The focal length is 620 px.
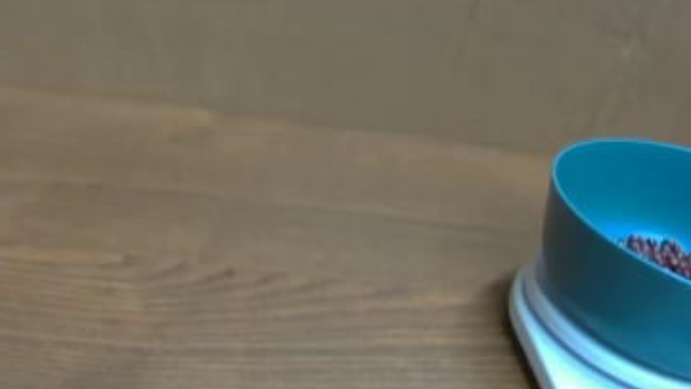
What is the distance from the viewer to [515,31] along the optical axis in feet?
1.927

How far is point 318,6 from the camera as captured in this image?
56.6 centimetres

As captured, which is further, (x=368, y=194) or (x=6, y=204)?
(x=368, y=194)

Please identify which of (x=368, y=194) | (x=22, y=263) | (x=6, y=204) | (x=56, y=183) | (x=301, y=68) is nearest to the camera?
(x=22, y=263)

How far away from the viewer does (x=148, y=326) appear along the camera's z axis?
33.4 cm

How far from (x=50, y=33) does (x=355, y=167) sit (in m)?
0.307

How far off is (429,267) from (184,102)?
12.05 inches

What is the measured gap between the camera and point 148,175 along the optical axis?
18.76 inches

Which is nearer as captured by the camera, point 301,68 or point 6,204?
point 6,204

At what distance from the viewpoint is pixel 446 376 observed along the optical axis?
0.343 m

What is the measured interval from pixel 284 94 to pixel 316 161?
0.316ft

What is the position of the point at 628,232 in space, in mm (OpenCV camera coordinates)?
(183, 26, 420)

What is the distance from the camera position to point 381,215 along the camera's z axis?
19.09 inches

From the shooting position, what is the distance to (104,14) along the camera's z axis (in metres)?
0.557

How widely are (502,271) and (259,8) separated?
31.1cm

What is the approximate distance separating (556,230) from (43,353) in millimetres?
274

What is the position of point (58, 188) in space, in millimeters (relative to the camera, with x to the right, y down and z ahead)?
(-210, -4, 438)

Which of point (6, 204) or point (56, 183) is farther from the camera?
point (56, 183)

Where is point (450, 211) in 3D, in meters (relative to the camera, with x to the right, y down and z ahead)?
(0.083, 0.015, 0.507)

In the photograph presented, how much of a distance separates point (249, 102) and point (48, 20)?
0.647 feet

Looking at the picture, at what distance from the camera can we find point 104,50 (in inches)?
22.56

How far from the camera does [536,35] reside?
591 millimetres

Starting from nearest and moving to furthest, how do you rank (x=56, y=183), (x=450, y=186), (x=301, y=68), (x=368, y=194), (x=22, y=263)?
1. (x=22, y=263)
2. (x=56, y=183)
3. (x=368, y=194)
4. (x=450, y=186)
5. (x=301, y=68)
